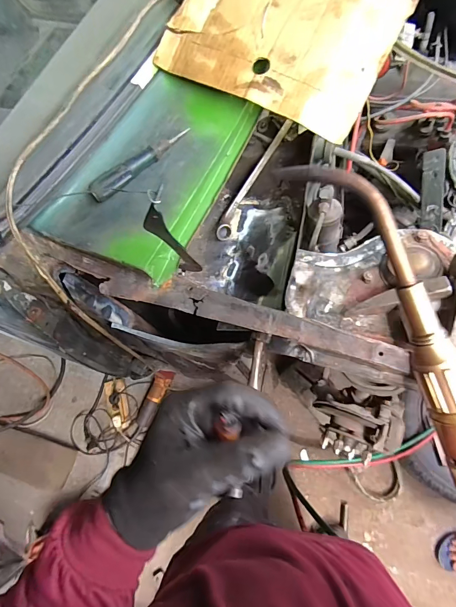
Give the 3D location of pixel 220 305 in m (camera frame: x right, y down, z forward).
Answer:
(-0.010, 0.002, 0.456)

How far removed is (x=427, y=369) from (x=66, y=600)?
29.0 centimetres

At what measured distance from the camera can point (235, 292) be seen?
0.565 metres

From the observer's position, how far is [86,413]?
1.467 m

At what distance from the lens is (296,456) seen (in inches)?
52.13

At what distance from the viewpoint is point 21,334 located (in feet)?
1.899

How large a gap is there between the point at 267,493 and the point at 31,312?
1105mm

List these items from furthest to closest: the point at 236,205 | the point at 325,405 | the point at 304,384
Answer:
the point at 304,384
the point at 325,405
the point at 236,205

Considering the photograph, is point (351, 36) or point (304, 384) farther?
point (304, 384)

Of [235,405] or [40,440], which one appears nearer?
[235,405]

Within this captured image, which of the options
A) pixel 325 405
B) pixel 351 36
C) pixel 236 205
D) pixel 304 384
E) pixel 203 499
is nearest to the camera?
pixel 203 499

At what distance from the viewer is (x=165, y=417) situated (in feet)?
0.895

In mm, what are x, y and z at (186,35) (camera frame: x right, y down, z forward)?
(-58, -375, 495)

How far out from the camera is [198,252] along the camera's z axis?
604mm

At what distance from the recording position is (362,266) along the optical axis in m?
0.497

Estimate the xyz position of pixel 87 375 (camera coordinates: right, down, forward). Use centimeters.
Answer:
(-59.8, 30.7, 150.3)

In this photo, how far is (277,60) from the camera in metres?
0.468

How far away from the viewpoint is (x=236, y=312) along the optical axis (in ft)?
1.482

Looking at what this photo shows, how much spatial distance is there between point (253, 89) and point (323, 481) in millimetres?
1292

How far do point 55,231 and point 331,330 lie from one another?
0.380 m

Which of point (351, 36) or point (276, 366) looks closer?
point (351, 36)

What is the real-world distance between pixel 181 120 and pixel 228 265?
224mm

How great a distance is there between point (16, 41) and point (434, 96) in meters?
0.772
